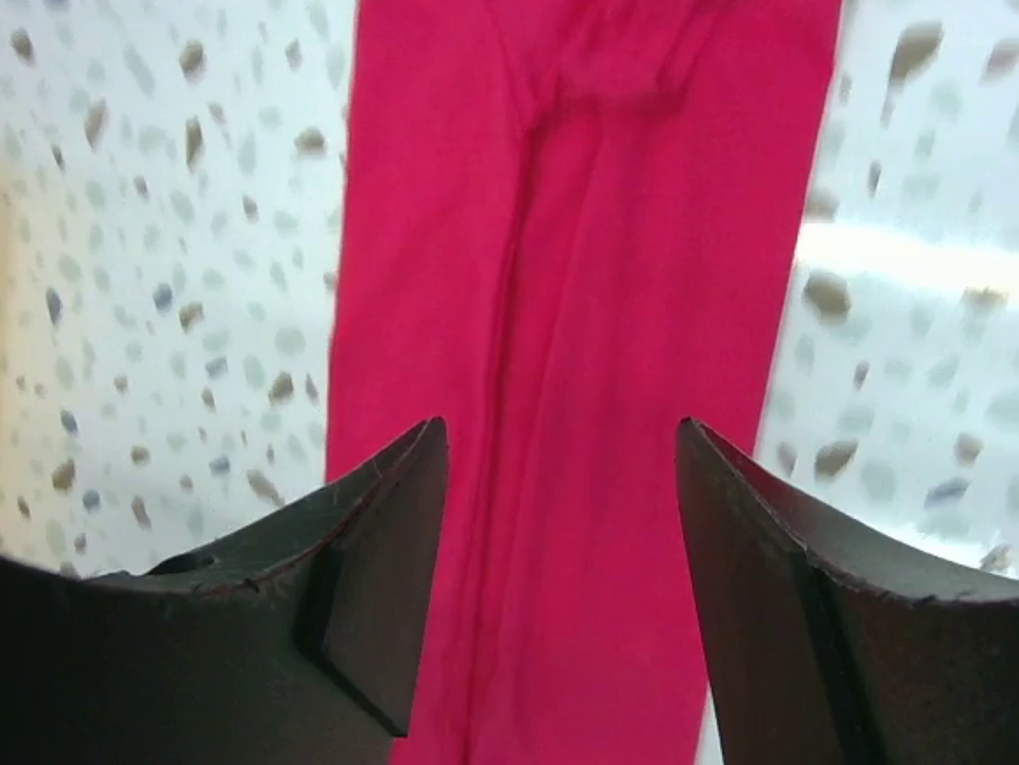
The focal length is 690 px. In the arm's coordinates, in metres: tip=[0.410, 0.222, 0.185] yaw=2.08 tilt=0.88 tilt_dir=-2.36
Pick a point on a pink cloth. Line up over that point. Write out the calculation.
Pink cloth: pixel (589, 97)
Spot straight below the gripper: (677, 379)
Offset right in the image ≈ -0.038 m
Offset up in the image ≈ 0.125 m
Image right, in the arm's axes = (cos(yaw), sin(yaw)) = (cos(2.08), sin(2.08)) = (-0.487, 0.873)
Image up, in the arm's axes = (-sin(yaw), cos(yaw)) = (-0.873, -0.487)
Move = offset right × image right + offset up × image up = -0.038 × (-0.487, 0.873) + 0.125 × (-0.873, -0.487) = (-0.091, -0.094) m
Target = tip + move = (0.410, 0.222) + (-0.091, -0.094) = (0.319, 0.128) m
Distance to move = √((-0.091)² + (-0.094)²) = 0.131 m
Already lined up (within 0.02 m)? 0.131 ≥ 0.02, so no
